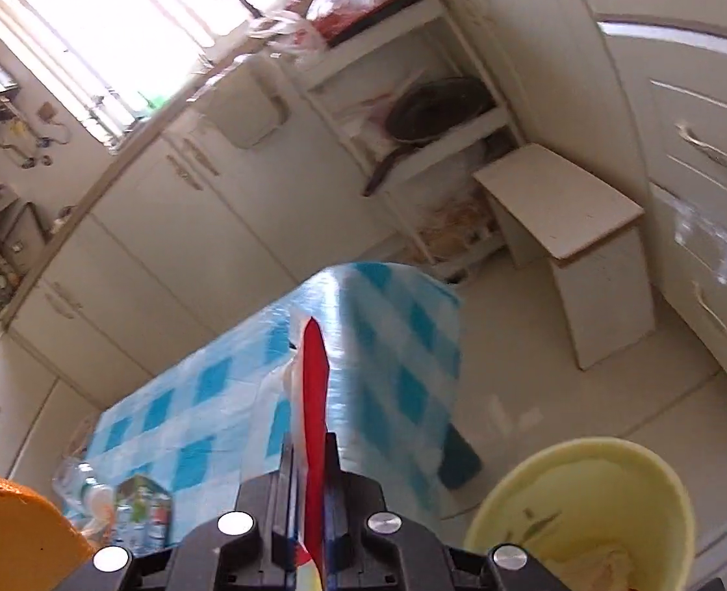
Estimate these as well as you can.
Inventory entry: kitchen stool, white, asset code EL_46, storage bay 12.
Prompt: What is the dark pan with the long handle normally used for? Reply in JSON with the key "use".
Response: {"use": "cooking food"}

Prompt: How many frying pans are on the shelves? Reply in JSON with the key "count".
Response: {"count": 1}

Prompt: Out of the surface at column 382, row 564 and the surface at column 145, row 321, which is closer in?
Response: The surface at column 382, row 564

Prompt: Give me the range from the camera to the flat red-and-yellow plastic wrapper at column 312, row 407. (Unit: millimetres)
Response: 95 mm

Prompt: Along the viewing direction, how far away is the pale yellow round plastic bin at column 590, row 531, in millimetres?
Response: 370 mm

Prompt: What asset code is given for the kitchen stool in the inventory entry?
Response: EL_46

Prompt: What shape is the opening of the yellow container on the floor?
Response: round

